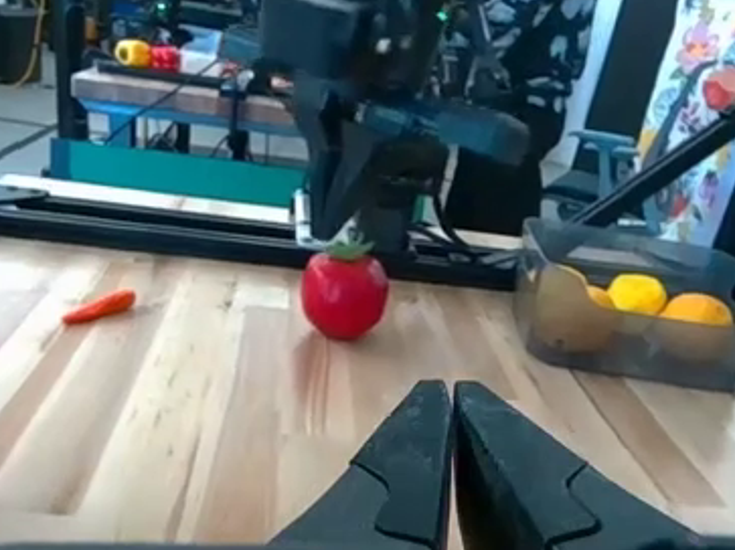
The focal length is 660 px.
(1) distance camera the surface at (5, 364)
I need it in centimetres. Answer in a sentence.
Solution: The surface at (5, 364) sits 40.6 cm from the camera.
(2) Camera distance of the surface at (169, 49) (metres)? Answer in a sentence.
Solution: The distance from the camera to the surface at (169, 49) is 1.757 m.
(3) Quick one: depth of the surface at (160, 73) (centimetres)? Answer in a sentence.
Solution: The surface at (160, 73) has a depth from the camera of 169.0 cm.
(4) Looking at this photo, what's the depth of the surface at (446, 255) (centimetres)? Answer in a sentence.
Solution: Measured from the camera, the surface at (446, 255) is 66.3 cm away.
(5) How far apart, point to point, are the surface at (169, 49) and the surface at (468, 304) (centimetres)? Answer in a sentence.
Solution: The straight-line distance between the surface at (169, 49) and the surface at (468, 304) is 144.2 cm.
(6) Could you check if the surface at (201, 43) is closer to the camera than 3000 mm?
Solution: yes
